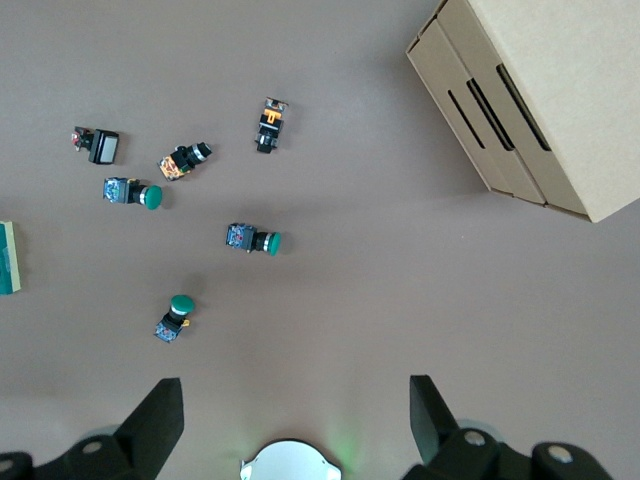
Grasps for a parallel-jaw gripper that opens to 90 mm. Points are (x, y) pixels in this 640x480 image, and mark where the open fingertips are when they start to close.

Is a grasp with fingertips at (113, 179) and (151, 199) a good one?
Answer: No

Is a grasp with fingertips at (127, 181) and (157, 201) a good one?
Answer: No

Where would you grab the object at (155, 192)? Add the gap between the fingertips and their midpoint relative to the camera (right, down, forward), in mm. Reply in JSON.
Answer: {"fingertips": [[135, 208], [138, 173]], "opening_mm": 56, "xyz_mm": [-290, -79, 603]}

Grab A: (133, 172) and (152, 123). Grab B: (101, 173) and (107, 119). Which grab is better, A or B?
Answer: B

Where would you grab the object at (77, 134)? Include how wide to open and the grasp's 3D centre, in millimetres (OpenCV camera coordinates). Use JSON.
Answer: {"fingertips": [[94, 123], [100, 169]], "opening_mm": 69, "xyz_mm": [-345, -145, 589]}

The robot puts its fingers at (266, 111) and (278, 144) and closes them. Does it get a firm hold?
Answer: No

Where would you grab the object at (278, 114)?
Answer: [[256, 123], [288, 132]]

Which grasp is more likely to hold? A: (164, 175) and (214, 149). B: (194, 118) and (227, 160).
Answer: A

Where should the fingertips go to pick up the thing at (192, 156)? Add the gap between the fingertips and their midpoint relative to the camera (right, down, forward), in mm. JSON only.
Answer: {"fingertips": [[175, 142], [197, 175]], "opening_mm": 58, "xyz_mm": [-208, -126, 590]}

